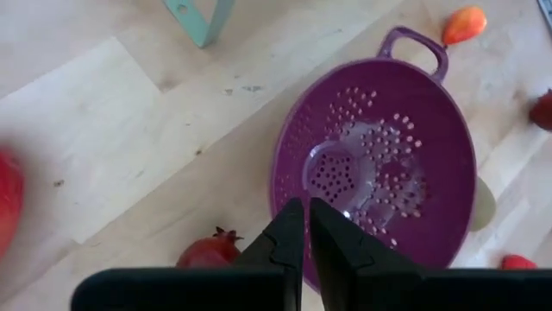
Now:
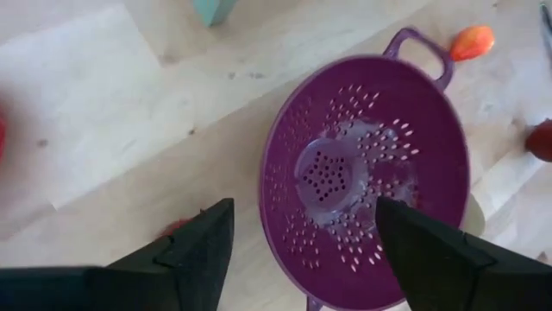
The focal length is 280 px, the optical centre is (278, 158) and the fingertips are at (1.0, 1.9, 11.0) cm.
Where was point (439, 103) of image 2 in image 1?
[438, 96]
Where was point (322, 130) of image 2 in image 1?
[324, 133]
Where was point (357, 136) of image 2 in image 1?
[359, 135]
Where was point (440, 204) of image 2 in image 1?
[449, 192]
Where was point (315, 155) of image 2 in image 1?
[320, 158]
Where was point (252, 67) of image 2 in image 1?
[248, 81]
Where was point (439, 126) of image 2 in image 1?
[440, 118]
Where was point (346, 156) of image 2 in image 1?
[351, 156]
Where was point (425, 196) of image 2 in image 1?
[433, 187]
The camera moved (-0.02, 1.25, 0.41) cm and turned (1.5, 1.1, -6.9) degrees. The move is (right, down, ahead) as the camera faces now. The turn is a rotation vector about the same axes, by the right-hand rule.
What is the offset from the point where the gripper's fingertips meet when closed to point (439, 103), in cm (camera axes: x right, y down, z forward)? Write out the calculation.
Same point in image 1: (438, 96)
Lens distortion: small
Corrected for the turn = (438, 96) rotated by (-1.5, -1.1, 6.9) degrees = (436, 123)
Shift in y = 123 - 103 = 20 px
Pixels from centre = 123 - 158 = -35 px
Depth = (focal length * move down - pixels from centre * move ahead) / shift = (280 * 1.25 - (-35) * 0.41) / 20 = (350 - (-14.35)) / 20 = 364.35 / 20 = 18.2 cm
Right of the camera = (x - centre x) * depth / focal length = (439 - 278) * 18.2 / 280 = 10.5 cm
Down from the camera = (y - centre y) * depth / focal length = (103 - 158) * 18.2 / 280 = -3.6 cm
Offset = (right, down, depth) - fingertips = (10.5, -3.6, 18.2) - (1.0, 1.9, 11.0) = (9.5, -5.5, 7.2) cm
Would closing now pinch that exact spot? no
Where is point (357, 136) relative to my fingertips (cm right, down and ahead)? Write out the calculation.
Same point in image 1: (359, 135)
Lens distortion: small
Corrected for the turn = (359, 135) rotated by (-1.5, -1.1, 6.9) degrees = (355, 152)
Shift in y = 152 - 136 = 16 px
Pixels from centre = 152 - 158 = -6 px
Depth = (focal length * move down - pixels from centre * move ahead) / shift = (280 * 1.25 - (-6) * 0.41) / 16 = (350 - (-2.46)) / 16 = 352.46 / 16 = 22.0 cm
Right of the camera = (x - centre x) * depth / focal length = (357 - 278) * 22.0 / 280 = 6.2 cm
Down from the camera = (y - centre y) * depth / focal length = (136 - 158) * 22.0 / 280 = -1.7 cm
Offset = (right, down, depth) - fingertips = (6.2, -1.7, 22.0) - (1.0, 1.9, 11.0) = (5.2, -3.6, 11.0) cm
Would closing now pinch that exact spot? no
